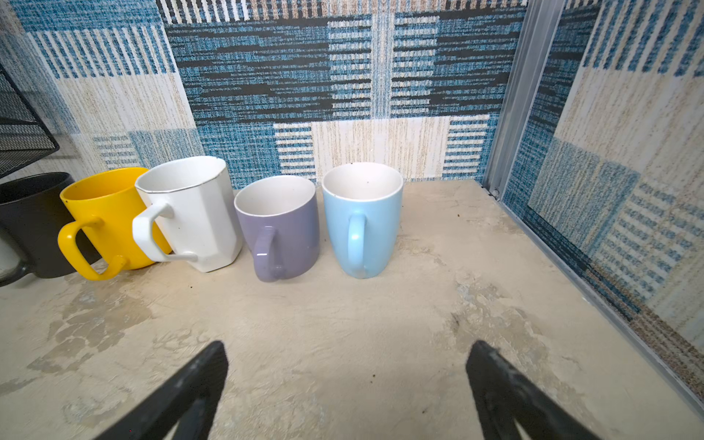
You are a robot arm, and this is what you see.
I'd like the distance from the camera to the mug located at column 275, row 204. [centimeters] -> Somewhere near 31.1 centimeters.
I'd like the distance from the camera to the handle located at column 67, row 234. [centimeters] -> Somewhere near 23.1 centimeters.
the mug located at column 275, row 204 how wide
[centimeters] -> I'd say 7.6 centimeters.
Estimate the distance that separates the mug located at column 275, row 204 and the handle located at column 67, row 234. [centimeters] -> Around 19.1 centimeters.
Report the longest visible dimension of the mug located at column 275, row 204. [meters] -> Somewhere around 0.115 meters.
